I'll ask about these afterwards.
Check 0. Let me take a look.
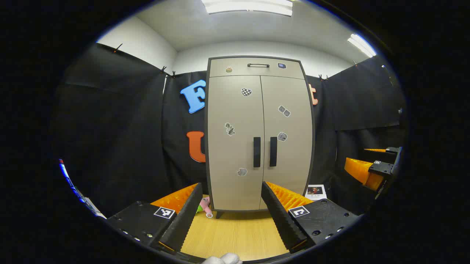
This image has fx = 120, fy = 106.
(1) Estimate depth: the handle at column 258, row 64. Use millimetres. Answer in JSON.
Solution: {"estimate_mm": 500}
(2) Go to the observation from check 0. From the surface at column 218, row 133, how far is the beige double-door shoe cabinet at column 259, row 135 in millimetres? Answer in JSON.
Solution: {"estimate_mm": 176}
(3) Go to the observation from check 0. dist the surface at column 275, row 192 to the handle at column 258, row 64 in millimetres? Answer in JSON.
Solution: {"estimate_mm": 625}
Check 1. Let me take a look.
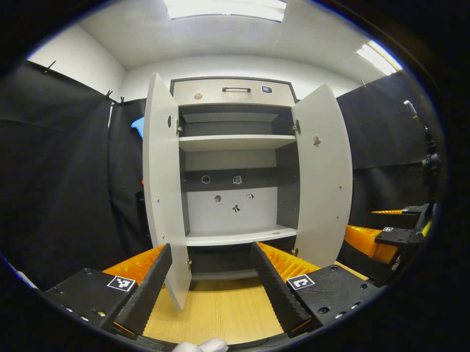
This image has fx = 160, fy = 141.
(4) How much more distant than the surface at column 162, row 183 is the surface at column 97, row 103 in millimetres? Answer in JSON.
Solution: {"estimate_mm": 303}
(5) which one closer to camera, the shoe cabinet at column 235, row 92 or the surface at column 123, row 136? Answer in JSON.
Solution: {"estimate": "shoe cabinet at column 235, row 92"}
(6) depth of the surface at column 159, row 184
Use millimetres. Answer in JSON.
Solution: {"estimate_mm": 309}
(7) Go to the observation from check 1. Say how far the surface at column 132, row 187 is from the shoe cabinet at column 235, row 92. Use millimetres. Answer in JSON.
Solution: {"estimate_mm": 874}
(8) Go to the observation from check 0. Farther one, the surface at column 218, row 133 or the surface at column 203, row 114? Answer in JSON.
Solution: {"estimate": "surface at column 203, row 114"}
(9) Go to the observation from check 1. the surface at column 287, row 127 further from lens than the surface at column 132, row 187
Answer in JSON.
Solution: {"estimate": false}
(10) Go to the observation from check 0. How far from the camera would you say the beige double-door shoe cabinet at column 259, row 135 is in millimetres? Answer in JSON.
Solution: {"estimate_mm": 499}
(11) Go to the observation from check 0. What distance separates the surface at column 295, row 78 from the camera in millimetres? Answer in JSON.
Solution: {"estimate_mm": 494}
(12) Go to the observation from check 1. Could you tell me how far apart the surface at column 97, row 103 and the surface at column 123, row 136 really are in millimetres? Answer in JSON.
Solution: {"estimate_mm": 365}
